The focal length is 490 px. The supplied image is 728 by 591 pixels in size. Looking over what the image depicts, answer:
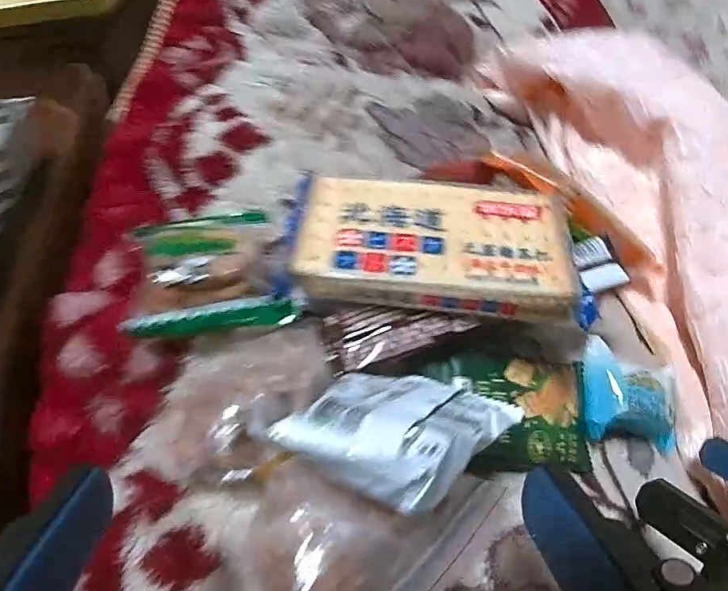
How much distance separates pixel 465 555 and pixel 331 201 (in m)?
0.15

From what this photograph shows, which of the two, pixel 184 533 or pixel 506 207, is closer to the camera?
pixel 184 533

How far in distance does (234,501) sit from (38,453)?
84 mm

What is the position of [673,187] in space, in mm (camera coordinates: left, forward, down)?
(-212, 282, -76)

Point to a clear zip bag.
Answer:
(348,581)

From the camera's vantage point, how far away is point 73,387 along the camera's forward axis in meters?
0.17

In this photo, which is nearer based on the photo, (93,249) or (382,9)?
(93,249)

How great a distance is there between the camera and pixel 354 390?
15.1 centimetres

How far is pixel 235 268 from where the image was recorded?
0.19m

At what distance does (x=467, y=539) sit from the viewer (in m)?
0.17

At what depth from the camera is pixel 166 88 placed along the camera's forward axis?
318 mm

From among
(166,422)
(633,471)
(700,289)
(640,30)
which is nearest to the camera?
(166,422)

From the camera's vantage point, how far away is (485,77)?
1.446 feet

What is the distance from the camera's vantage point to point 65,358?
0.584 ft

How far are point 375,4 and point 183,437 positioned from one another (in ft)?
1.34

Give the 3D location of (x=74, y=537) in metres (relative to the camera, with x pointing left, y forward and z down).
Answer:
(0.058, 0.078, 0.049)

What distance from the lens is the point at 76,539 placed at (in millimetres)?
78

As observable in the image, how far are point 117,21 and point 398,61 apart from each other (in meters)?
0.31
